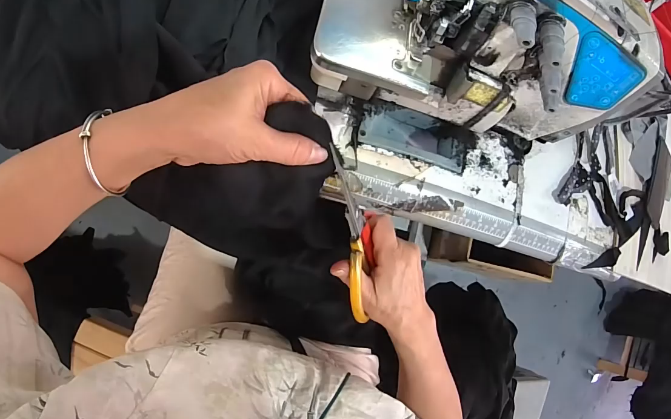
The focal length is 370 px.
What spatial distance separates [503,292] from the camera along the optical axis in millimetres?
1331

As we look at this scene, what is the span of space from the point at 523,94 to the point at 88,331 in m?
0.79

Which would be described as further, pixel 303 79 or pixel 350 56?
pixel 303 79

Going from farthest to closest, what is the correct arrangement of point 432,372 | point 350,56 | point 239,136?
point 432,372, point 350,56, point 239,136

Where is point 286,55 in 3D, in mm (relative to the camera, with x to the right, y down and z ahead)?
(-50, -174, 393)

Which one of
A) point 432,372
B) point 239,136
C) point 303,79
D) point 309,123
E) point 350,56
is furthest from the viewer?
point 303,79

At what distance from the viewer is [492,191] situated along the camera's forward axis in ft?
1.46

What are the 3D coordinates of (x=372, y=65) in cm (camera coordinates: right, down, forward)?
(3.9, -13.1, 32.5)

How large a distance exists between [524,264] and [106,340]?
1.01 m

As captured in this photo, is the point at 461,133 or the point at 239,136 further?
the point at 461,133

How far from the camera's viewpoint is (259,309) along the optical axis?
520 millimetres

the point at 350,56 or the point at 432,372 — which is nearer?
the point at 350,56

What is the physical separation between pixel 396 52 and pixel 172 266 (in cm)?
41.3

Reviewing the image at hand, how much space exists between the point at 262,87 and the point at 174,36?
17.9 cm

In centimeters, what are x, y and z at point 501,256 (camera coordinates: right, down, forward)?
(44.6, 12.3, 91.1)

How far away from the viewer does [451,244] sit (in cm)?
99.2

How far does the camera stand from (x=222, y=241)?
50.9 centimetres

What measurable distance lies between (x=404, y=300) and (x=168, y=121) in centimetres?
25.8

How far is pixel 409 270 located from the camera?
339 millimetres

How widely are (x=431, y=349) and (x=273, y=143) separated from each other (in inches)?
10.68

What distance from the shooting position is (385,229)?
341mm

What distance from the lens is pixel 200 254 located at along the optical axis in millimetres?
503

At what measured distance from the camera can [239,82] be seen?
214mm
